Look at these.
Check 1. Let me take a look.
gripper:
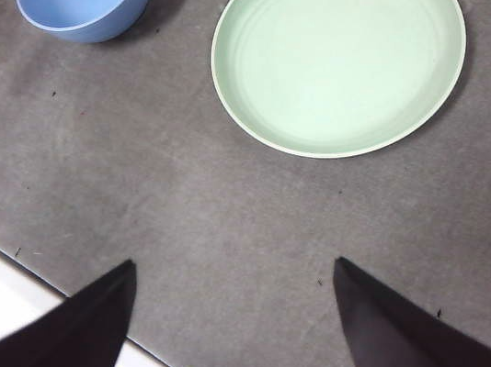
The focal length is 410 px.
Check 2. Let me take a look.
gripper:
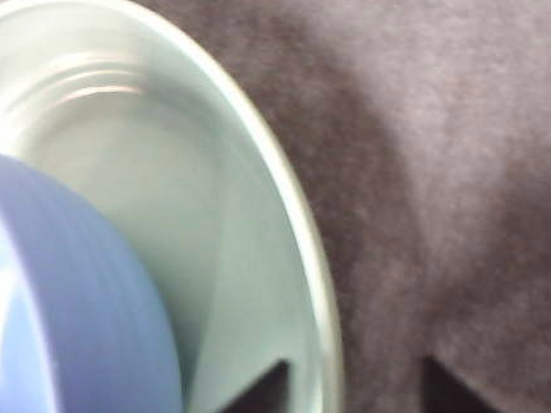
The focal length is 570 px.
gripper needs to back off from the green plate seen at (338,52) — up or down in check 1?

down

